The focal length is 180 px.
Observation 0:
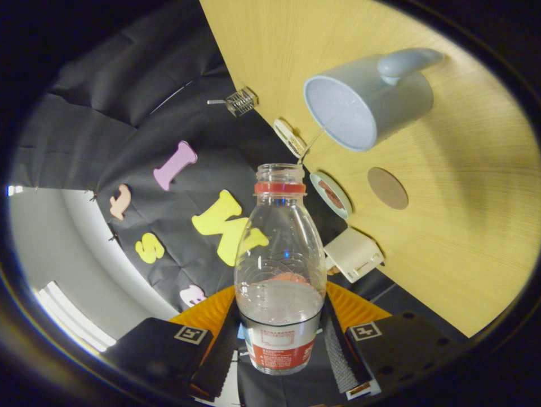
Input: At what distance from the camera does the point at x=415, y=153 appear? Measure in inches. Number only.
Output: 6.4
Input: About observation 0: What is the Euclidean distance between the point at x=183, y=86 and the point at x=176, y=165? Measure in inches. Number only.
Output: 21.6
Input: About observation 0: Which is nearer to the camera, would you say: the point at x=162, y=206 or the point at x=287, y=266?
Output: point at x=287, y=266
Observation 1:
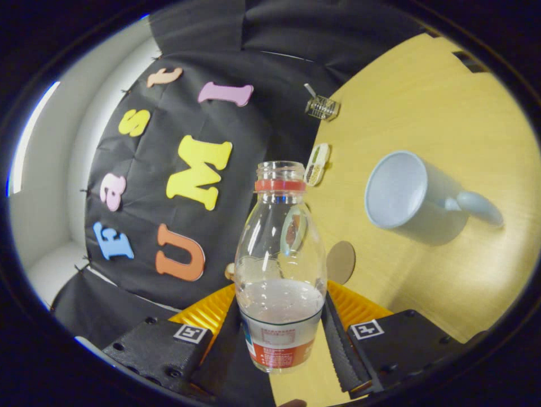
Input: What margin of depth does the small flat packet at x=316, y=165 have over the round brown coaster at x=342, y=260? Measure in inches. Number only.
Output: 10.7
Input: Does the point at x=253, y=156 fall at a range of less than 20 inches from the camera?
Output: No.
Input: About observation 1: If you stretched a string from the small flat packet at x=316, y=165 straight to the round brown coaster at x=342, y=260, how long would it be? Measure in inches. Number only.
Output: 15.1
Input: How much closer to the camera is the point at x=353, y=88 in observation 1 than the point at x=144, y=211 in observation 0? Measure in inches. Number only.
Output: 16.0
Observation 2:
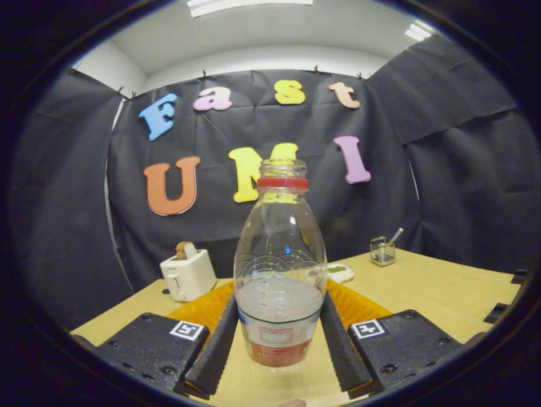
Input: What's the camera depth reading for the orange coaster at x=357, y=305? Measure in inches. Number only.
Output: 3.4
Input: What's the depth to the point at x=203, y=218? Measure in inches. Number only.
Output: 30.9
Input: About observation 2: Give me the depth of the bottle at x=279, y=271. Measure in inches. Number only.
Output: 3.6
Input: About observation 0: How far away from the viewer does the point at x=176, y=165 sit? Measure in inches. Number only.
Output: 32.6
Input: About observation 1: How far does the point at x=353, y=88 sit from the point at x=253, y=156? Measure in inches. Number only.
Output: 21.3
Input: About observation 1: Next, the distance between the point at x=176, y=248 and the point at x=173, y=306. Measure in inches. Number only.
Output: 17.2
